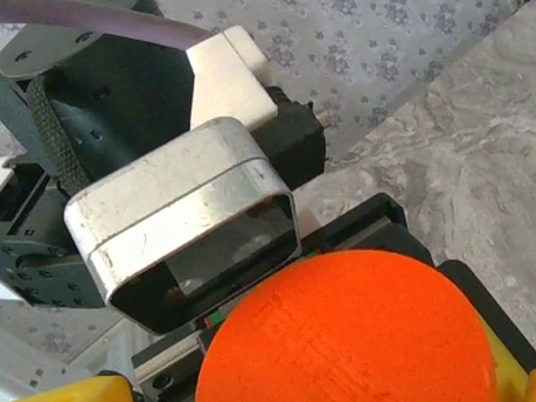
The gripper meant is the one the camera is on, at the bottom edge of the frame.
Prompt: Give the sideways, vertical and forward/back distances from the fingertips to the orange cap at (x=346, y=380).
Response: 0.003 meters to the right, 0.011 meters up and 0.007 meters back.

